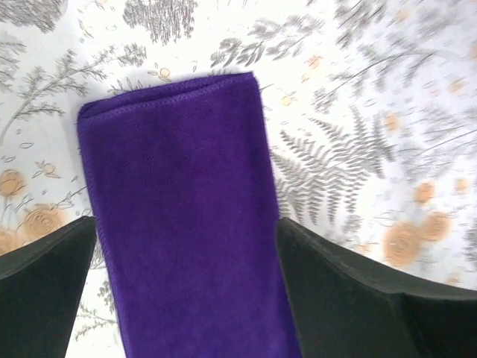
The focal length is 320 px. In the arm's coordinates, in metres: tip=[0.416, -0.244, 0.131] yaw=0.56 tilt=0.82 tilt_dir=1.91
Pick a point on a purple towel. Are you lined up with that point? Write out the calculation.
Purple towel: pixel (174, 148)
Spot straight below the gripper: (156, 196)
Gap right in the image ~ 0.013 m
Gap up in the image ~ 0.038 m
Image right, in the arm's axes = (cos(yaw), sin(yaw)) = (cos(0.56), sin(0.56)) = (0.847, 0.531)
Image up, in the arm's axes = (-sin(yaw), cos(yaw)) = (-0.531, 0.847)
Move = gap right * image right + gap up * image up = 0.013 * (0.847, 0.531) + 0.038 * (-0.531, 0.847) = (-0.009, 0.039) m
Goal = tip + move = (0.416, -0.244) + (-0.009, 0.039) = (0.407, -0.205) m
Distance to move = sqrt((-0.009)**2 + 0.039**2) = 0.040 m
Lined up (within 0.02 m)? 0.040 >= 0.02, so no
